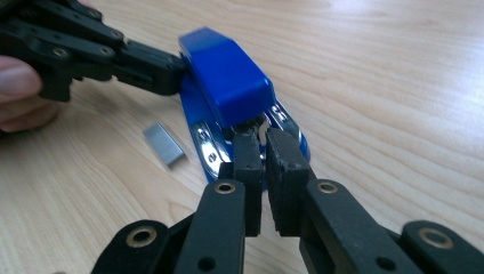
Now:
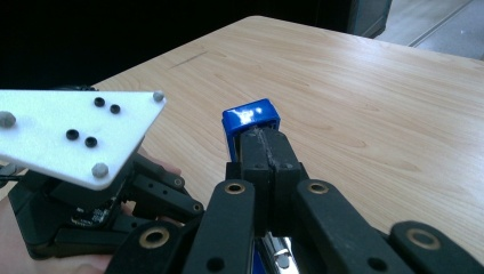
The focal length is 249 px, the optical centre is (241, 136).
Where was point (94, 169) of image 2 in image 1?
moved
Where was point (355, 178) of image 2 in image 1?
[317, 32]
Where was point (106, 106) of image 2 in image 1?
moved
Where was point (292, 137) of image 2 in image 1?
[251, 11]
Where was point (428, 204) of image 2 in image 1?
[394, 39]
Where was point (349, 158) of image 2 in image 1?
[312, 17]
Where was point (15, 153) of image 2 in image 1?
moved
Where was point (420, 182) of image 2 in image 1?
[386, 23]
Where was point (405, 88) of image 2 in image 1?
out of view
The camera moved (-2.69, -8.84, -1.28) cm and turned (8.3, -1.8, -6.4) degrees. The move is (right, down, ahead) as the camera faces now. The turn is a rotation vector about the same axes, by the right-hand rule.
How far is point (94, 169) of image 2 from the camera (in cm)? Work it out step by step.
Match in image 1: it moved, so can't triangulate
Estimated depth ≈ 8.8 cm
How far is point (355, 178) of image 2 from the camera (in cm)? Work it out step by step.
Match in image 1: (317, 32)
Lens distortion: small
Corrected for the turn = (317, 32) rotated by (-8.3, 1.8, 6.4) degrees = (331, 80)
Parallax in y = 80 − 178 = -98 px
Pixels from centre = 80 − 136 = -56 px
Depth = (focal length × move down − pixels from centre × move ahead) / parallax = (249 × (-8.84) − (-56) × (-1.28)) / (-98) = (-2201.16 − 71.68) / (-98) = -2272.84 / (-98) = 23.2 cm
